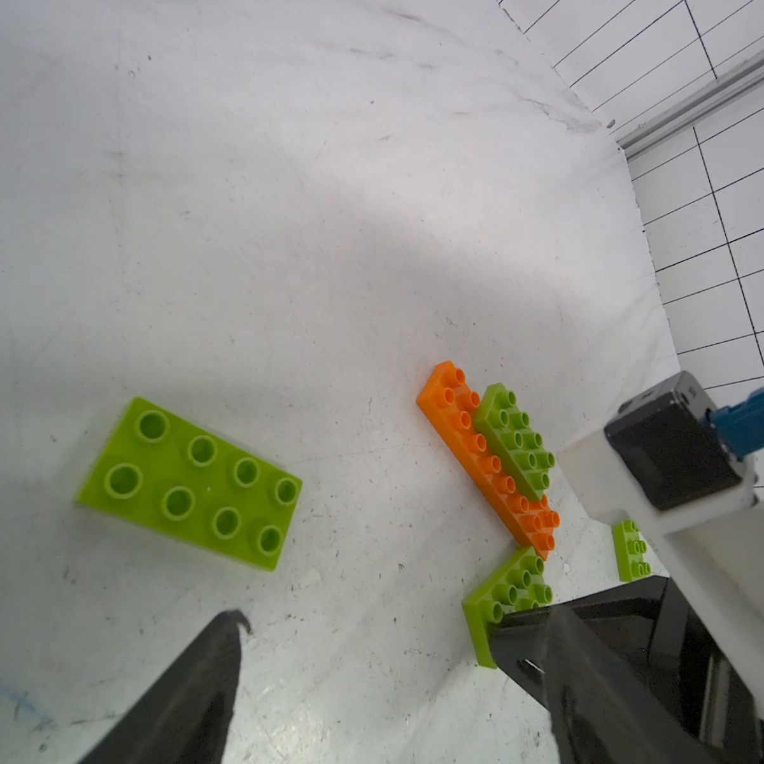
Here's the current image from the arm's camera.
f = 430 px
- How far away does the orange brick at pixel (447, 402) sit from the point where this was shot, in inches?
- Roughly 8.8 inches.
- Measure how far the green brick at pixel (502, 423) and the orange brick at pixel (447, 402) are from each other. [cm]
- roughly 3.6 centimeters
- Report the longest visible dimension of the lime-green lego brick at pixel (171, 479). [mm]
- I'd say 63 millimeters.
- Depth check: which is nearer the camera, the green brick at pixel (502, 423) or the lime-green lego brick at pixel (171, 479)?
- That's the lime-green lego brick.
